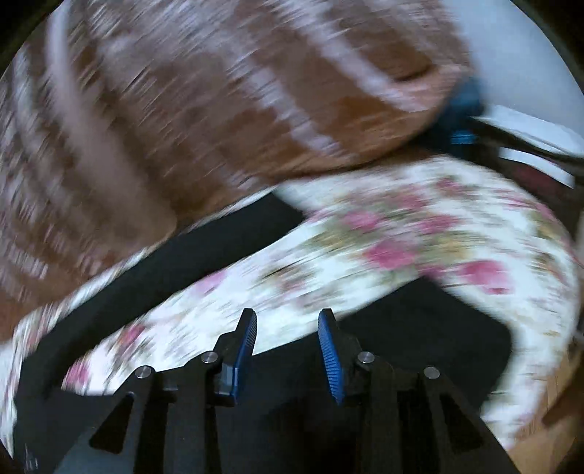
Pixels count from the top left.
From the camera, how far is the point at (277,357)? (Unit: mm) 194 mm
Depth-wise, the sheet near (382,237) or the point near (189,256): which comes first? the sheet
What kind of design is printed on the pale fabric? It has a floral print with pink blooms on a whitish background.
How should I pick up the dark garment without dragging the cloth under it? Pinch only a fold of the garment and lift it straight up gently, so the gripper doesn't catch the cloth below.
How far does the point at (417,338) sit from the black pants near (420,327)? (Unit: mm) 12 mm
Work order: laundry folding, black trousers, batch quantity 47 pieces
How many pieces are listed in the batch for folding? 47 pieces
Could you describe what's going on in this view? A black garment, which looks like pants, lies spread out over a pale cloth printed with pink flowers. Behind it is a bunched brown fabric with light markings, and two dark gripper fingers reach in from the bottom. The right side of the picture is quite blurry.
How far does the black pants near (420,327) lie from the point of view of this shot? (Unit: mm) 171 mm
